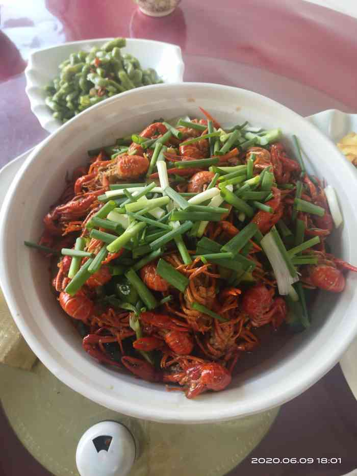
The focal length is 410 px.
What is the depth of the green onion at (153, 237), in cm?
37.4
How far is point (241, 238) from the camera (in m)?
0.360
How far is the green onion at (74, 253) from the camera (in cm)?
37.4
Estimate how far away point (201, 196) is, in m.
0.380
